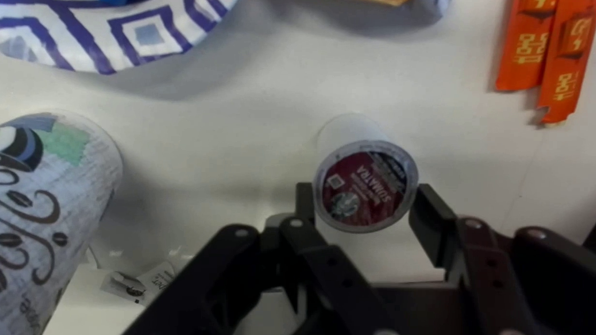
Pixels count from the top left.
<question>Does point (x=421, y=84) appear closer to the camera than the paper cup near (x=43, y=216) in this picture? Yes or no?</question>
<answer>no</answer>
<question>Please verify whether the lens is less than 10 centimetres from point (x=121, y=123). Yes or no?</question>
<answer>no</answer>
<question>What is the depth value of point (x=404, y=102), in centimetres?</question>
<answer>approximately 18.7 centimetres</answer>
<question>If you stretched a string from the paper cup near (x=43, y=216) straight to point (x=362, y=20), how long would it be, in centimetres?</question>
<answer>approximately 15.6 centimetres</answer>
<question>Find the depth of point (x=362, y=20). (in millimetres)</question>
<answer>approximately 166 millimetres</answer>
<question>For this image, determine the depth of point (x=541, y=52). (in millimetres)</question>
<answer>approximately 168 millimetres</answer>
